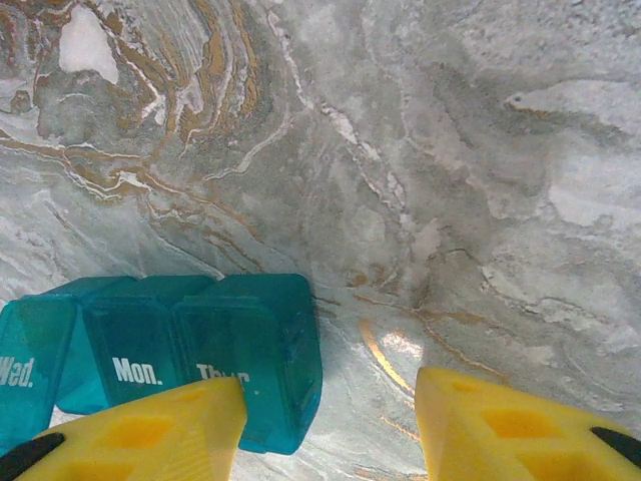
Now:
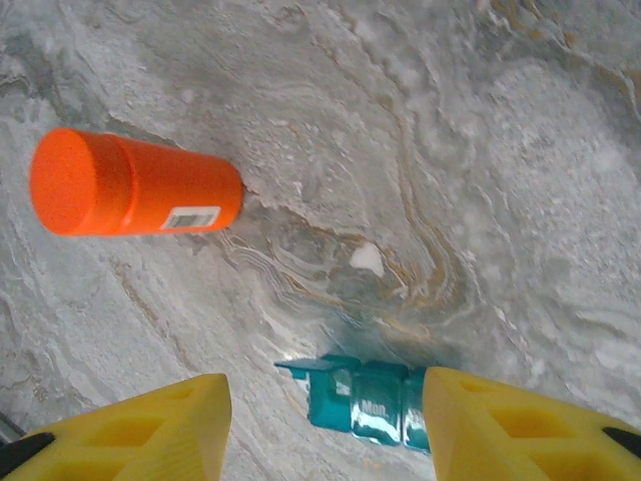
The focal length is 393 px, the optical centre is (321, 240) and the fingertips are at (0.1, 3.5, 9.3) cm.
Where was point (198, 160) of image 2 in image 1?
out of view
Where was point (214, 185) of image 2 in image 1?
out of view
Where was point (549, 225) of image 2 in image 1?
out of view
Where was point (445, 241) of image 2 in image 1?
out of view
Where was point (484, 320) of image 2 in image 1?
[313, 146]
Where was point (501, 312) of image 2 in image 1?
[345, 122]
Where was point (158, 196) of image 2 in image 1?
out of view
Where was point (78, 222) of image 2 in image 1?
out of view
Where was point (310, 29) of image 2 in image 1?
out of view
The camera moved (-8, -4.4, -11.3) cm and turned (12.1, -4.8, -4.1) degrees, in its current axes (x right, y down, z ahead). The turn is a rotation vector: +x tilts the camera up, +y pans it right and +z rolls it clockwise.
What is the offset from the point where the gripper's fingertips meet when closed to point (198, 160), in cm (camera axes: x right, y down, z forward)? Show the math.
Match in image 1: out of view, so can't triangulate
Depth by eye ≈ 23.8 cm
Right of the camera = (x − centre x) × depth ÷ focal length = (198 − 321) × 23.8 ÷ 393 = -7.4 cm
Down from the camera = (y − centre y) × depth ÷ focal length = (160 − 240) × 23.8 ÷ 393 = -4.8 cm
From the fingertips = (right, down, depth) − fingertips = (-7.4, -4.8, 23.8) − (0.1, 3.5, 9.3) = (-7.5, -8.3, 14.5) cm
Would closing now pinch that exact spot? no
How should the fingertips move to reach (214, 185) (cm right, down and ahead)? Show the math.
Match in image 1: out of view, so can't triangulate
Depth by eye ≈ 24.2 cm
Right of the camera = (x − centre x) × depth ÷ focal length = (214 − 321) × 24.2 ÷ 393 = -6.6 cm
Down from the camera = (y − centre y) × depth ÷ focal length = (185 − 240) × 24.2 ÷ 393 = -3.4 cm
From the fingertips = (right, down, depth) − fingertips = (-6.6, -3.4, 24.2) − (0.1, 3.5, 9.3) = (-6.7, -6.9, 14.9) cm
Would closing now pinch that exact spot? no
